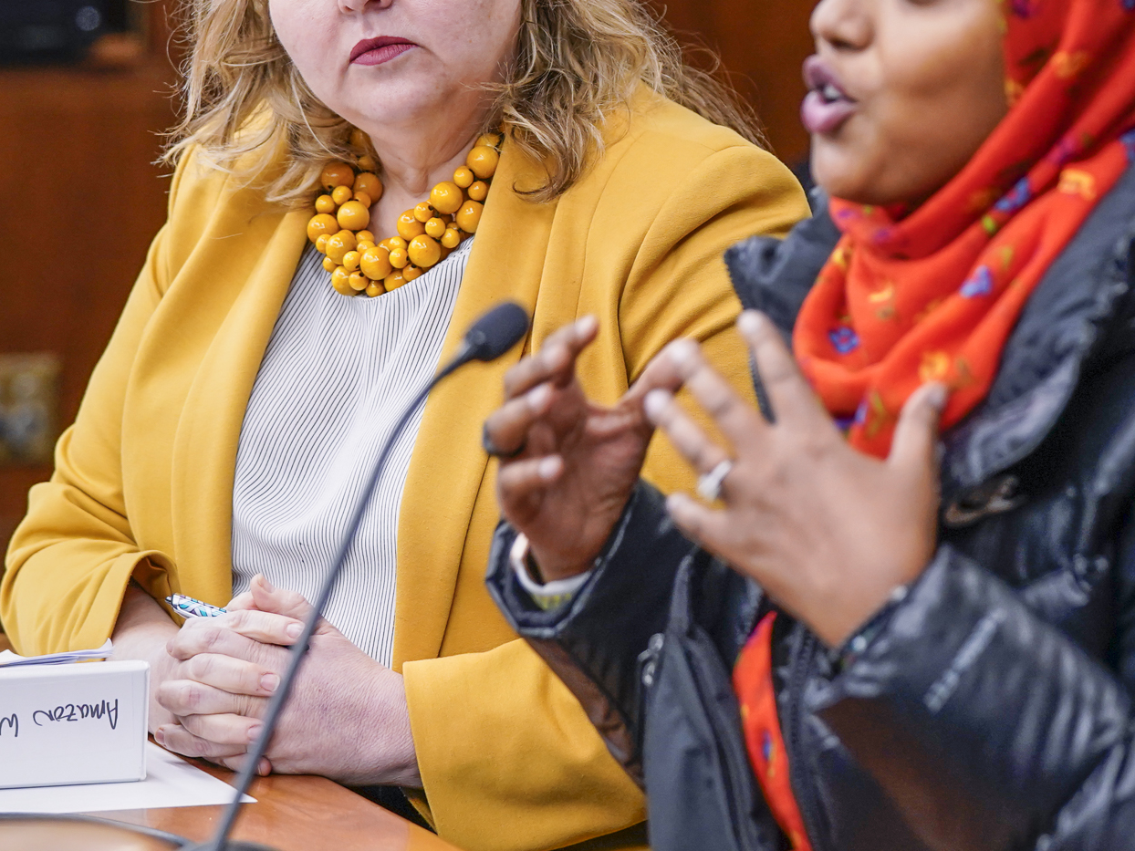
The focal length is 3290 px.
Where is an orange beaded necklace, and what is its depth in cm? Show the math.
Pixel: (410, 226)
Opposite edges: (316, 251), (498, 164)
Apparent size = √((498 − 316)² + (251 − 164)²) = 202 px
Actual size ≈ 14.1 cm
Depth = focal length × actual size / apparent size = 3290 × 14.1 / 202 = 229.6 cm
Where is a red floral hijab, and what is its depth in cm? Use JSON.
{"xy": [1075, 78], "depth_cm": 168.2}
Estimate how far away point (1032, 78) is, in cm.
169.2
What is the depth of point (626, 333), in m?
2.198
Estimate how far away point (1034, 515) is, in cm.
166.4
